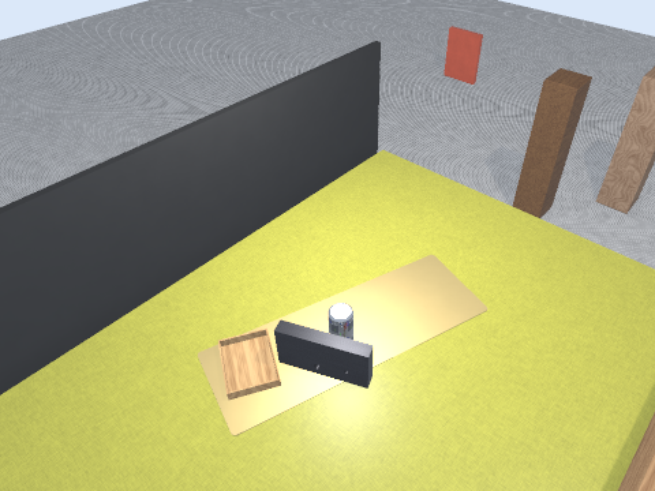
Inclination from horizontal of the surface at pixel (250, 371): 0°
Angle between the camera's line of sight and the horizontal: 42°
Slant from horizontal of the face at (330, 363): 90°
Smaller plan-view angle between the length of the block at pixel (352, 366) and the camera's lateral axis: 22°
